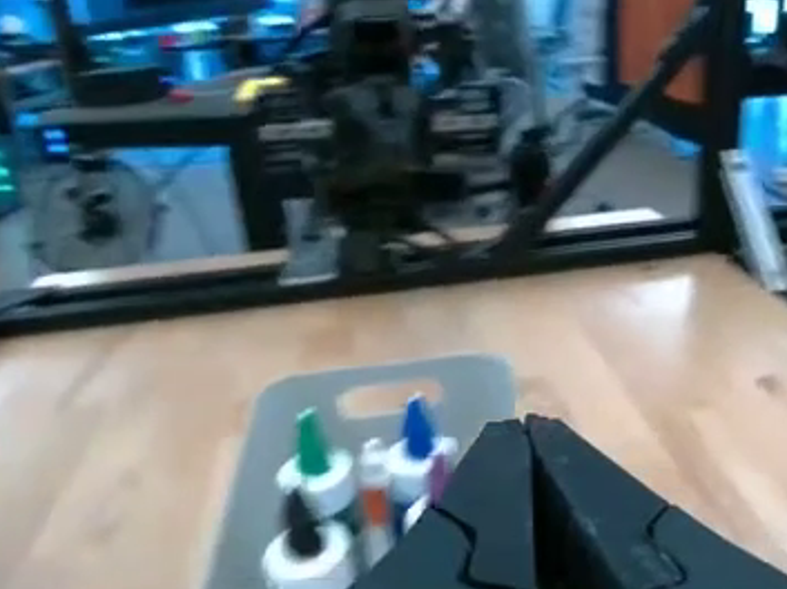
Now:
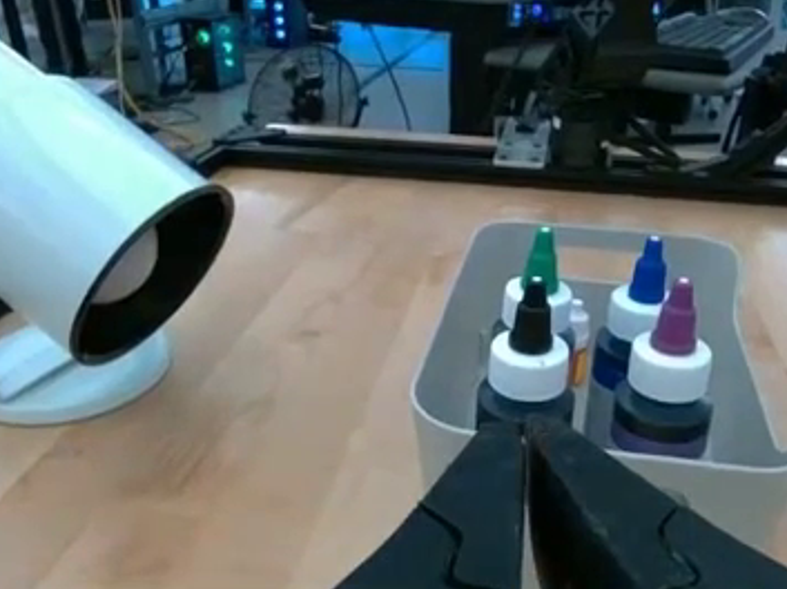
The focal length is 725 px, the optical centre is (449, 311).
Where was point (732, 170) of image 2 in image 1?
[510, 248]
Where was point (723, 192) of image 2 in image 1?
[507, 269]
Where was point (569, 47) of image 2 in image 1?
[333, 162]
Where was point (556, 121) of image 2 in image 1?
[338, 229]
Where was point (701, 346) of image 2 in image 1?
hidden
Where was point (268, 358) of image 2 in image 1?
[60, 573]
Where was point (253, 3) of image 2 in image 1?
[20, 121]
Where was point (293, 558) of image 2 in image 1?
out of view
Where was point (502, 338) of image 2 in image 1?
[277, 543]
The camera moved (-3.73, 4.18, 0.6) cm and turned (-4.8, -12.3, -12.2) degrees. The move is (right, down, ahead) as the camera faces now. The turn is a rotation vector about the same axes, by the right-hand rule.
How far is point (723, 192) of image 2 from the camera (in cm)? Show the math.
Match in image 1: (507, 269)
Lens distortion: small
With the camera's turn undone = (507, 269) rotated by (4.8, 12.3, 12.2) degrees = (684, 236)
Parallax in y = 236 - 192 = 44 px
Pixels from centre = 236 - 311 = -75 px
Depth = (focal length * move down - pixels from centre * move ahead) / parallax = (725 * 4.18 - (-75) * 0.6) / 44 = (3030.5 - (-45)) / 44 = 3075.5 / 44 = 69.9 cm
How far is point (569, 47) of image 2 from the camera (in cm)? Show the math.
Match in image 1: (333, 162)
Lens distortion: small
With the camera's turn undone = (333, 162) rotated by (4.8, 12.3, 12.2) degrees = (529, 94)
Parallax in y = 94 - 47 = 47 px
Pixels from centre = 94 - 311 = -217 px
Depth = (focal length * move down - pixels from centre * move ahead) / parallax = (725 * 4.18 - (-217) * 0.6) / 47 = (3030.5 - (-130.2)) / 47 = 3160.7 / 47 = 67.2 cm
